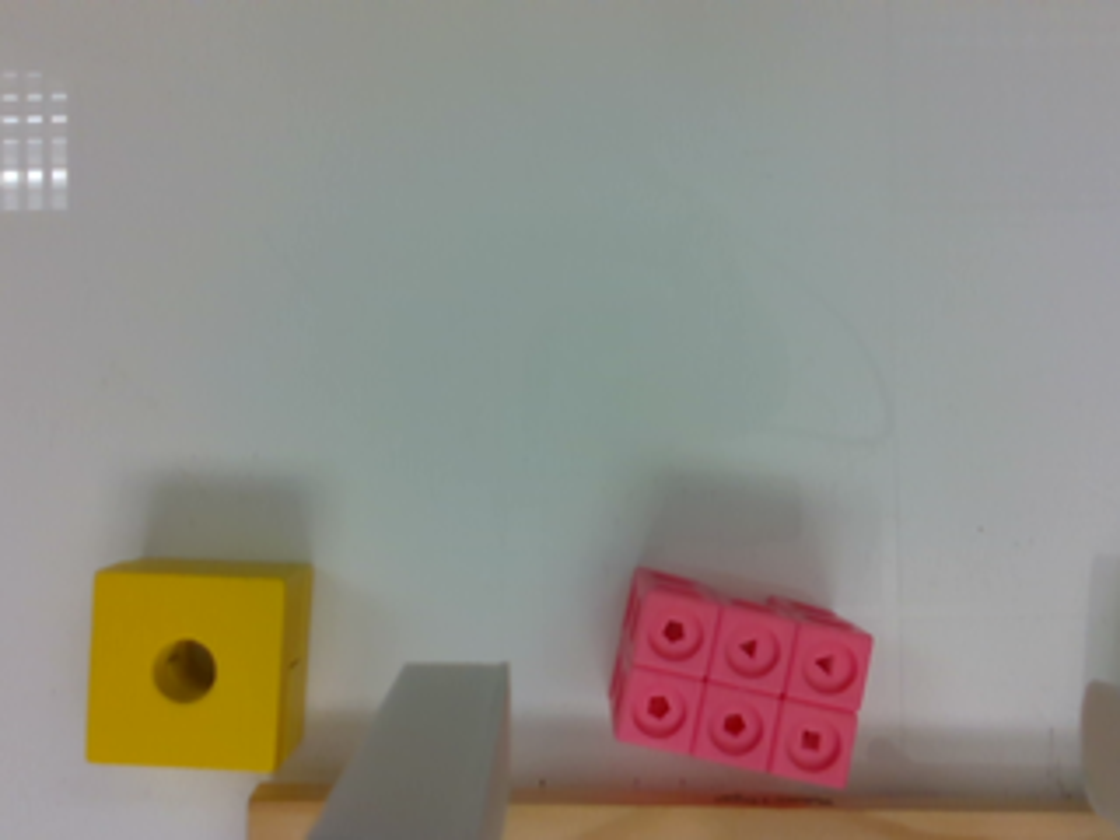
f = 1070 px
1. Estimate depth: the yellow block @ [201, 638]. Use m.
0.280 m.
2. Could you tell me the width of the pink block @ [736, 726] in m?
0.017 m.
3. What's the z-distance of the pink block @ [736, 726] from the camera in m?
0.274 m.
